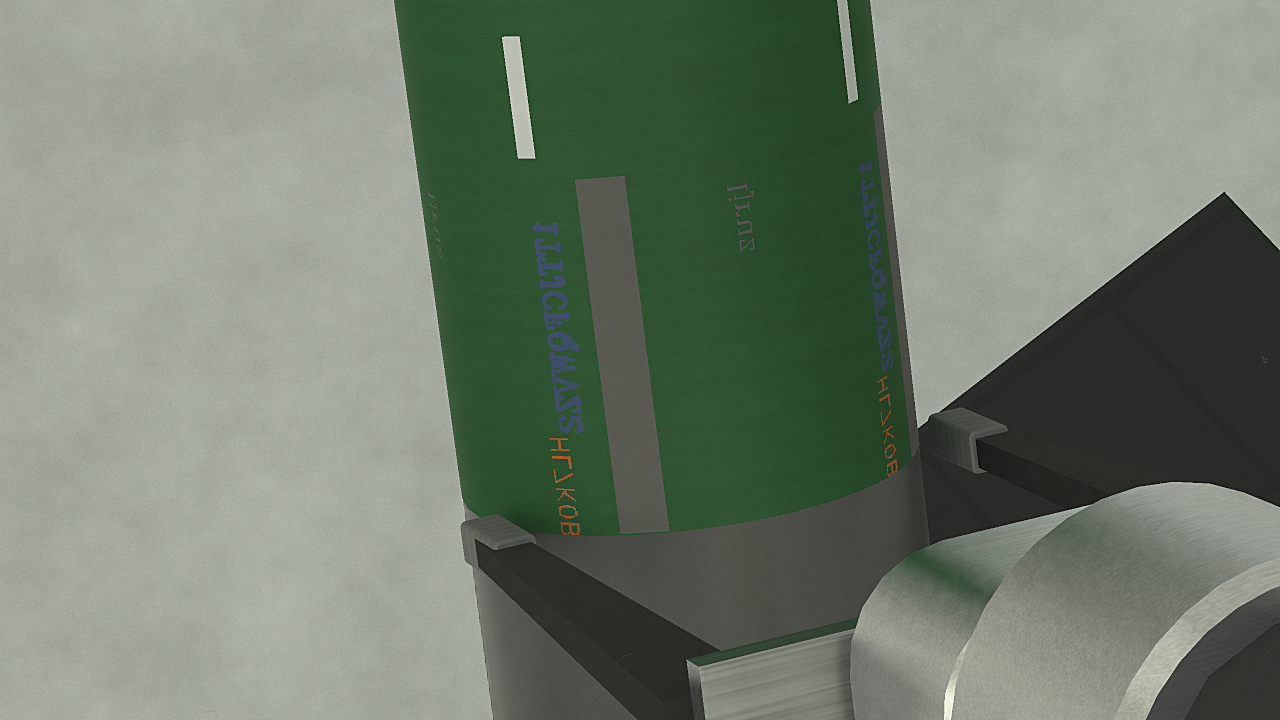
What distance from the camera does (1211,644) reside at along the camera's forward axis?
2.072 ft

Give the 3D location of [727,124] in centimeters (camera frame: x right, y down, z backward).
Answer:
(1.6, -4.2, -79.8)

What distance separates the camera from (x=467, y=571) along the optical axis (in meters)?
1.768

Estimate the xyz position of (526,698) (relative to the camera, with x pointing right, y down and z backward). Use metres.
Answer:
(-0.021, 0.064, -0.840)

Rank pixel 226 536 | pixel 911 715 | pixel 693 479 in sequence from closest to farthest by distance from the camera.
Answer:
pixel 911 715 < pixel 693 479 < pixel 226 536

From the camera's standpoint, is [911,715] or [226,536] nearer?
[911,715]

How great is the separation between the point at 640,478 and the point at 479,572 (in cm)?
5.1

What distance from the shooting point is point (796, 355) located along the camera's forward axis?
0.812 metres

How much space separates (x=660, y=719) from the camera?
71.2 centimetres

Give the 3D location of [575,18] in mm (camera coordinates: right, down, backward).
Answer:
(-11, -60, -792)

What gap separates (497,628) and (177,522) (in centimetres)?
94.5

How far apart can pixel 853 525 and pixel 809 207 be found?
6.1cm

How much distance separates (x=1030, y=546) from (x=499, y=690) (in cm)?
17.5

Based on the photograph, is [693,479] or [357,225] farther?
[357,225]

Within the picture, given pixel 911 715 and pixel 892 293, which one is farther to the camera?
pixel 892 293

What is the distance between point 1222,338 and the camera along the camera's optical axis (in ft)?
3.358

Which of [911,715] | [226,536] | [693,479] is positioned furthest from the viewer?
[226,536]

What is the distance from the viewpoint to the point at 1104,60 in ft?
6.077

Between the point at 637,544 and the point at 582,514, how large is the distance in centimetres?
1.2

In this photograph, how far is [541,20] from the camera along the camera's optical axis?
79.4 cm

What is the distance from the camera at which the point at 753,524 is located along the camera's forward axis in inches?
32.07

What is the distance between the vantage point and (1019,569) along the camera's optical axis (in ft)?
2.204

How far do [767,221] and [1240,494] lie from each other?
0.150 meters
